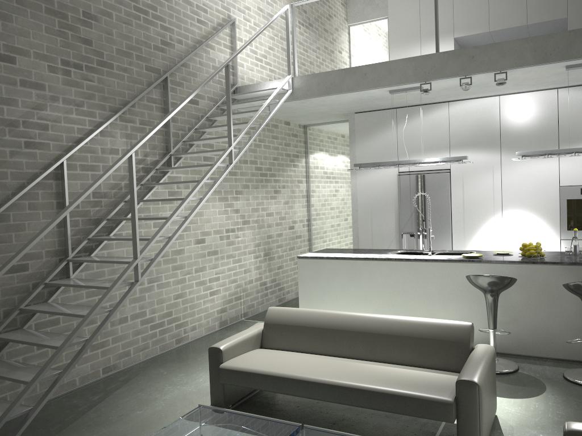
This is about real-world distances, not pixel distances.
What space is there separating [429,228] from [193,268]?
289 cm

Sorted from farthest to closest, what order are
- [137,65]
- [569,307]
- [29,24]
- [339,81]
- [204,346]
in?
[339,81] > [204,346] > [137,65] > [569,307] > [29,24]

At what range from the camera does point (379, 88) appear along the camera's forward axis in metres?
6.17

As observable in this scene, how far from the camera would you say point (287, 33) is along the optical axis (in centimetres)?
661

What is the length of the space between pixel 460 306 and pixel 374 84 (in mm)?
2787

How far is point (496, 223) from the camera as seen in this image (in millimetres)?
6952

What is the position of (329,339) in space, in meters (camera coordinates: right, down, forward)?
(0.32, 1.02, 4.23)

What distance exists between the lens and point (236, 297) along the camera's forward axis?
704 cm

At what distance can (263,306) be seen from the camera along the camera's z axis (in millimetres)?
7669

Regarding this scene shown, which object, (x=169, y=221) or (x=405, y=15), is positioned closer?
(x=169, y=221)

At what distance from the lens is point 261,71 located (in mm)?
7736

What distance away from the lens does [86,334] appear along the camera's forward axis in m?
4.83

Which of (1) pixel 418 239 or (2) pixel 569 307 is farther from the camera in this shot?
(1) pixel 418 239

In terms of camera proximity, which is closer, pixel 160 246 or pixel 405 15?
pixel 160 246

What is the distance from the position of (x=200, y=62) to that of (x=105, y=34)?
1514 mm

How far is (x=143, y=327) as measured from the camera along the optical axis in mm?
5486

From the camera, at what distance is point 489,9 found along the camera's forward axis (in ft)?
28.9

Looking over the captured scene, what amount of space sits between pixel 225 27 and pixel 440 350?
5.09 meters

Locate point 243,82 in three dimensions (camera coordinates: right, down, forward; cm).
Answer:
(-69, -196, 729)

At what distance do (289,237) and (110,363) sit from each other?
3954 mm

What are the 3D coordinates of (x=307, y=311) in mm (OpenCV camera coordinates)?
(148, 828, 4437)

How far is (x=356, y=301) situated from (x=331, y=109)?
3.04 meters

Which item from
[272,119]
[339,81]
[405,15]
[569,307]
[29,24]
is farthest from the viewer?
[405,15]
